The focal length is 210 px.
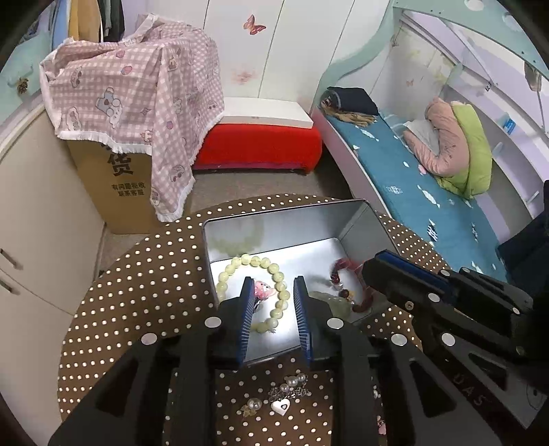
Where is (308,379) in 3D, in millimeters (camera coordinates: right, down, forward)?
(27, 126, 145)

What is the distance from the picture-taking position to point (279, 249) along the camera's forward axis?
211 mm

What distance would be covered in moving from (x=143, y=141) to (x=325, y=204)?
56.1 centimetres

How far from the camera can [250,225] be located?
156mm

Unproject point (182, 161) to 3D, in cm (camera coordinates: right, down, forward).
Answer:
(-28.6, -21.2, 58.1)

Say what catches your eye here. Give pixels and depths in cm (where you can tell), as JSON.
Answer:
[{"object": "open metal tin", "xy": [275, 220], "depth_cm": 16.0}, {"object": "polka-dot bench", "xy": [137, 292], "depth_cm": 15.7}, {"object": "pale yellow-green bead bracelet", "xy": [278, 277]}, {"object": "pearl hairpin", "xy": [292, 386], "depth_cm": 13.8}]

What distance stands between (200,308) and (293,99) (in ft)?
4.714

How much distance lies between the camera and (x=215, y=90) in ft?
2.871

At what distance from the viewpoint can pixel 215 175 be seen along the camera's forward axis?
122.5cm

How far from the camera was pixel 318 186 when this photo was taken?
136.0 centimetres

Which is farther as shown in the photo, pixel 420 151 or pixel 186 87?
pixel 420 151

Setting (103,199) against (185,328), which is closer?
(185,328)

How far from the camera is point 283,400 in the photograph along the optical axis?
13.1 cm

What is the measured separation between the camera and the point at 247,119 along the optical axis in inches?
39.24

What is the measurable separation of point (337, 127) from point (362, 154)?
267 millimetres

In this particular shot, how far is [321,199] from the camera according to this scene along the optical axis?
0.265 meters

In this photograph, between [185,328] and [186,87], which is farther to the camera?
[186,87]

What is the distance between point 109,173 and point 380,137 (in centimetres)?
143.7
